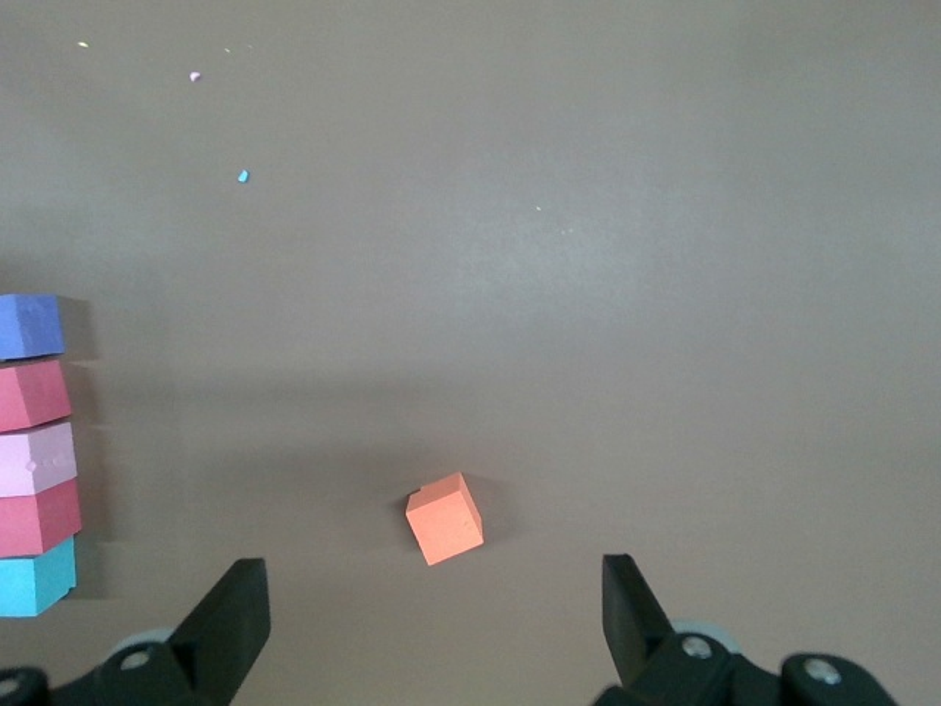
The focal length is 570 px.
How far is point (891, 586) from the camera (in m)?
0.64
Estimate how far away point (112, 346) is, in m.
0.59
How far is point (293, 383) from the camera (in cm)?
60.4
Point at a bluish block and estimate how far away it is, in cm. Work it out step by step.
Location: (31, 327)
Opposite edges: (32, 294), (32, 356)
Span in the image = 356 - 294 = 62 px
Real span ≈ 6.1 cm
Distance from the camera = focal length · real span / span in the image = 570 · 6.1 / 62 = 56.1 cm
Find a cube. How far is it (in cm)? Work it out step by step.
Location: (443, 514)
Opposite edges: (429, 485), (459, 554)
Span in the image = √((459 - 429)² + (554 - 485)²) = 75 px
Real span ≈ 7.5 cm
Distance from the camera = focal length · real span / span in the image = 570 · 7.5 / 75 = 57.0 cm
